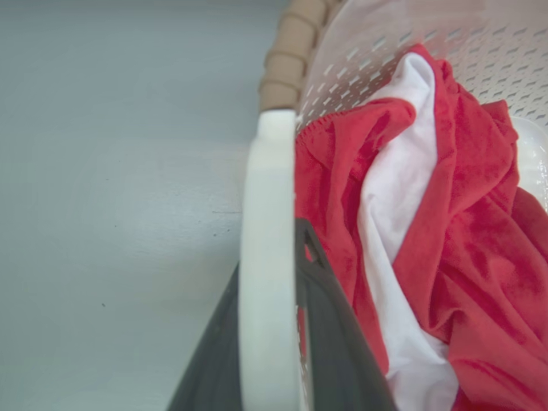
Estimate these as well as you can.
(1) depth of the point at (411, 164)
Solution: ~4.5 inches
(2) depth of the point at (89, 224)
Solution: ~7.4 inches
(3) depth of the point at (488, 158)
Solution: ~5.1 inches
(4) depth of the point at (97, 395)
Solution: ~7.3 inches
(5) depth of the point at (112, 309)
Solution: ~7.3 inches
(6) depth of the point at (381, 282)
Solution: ~4.2 inches
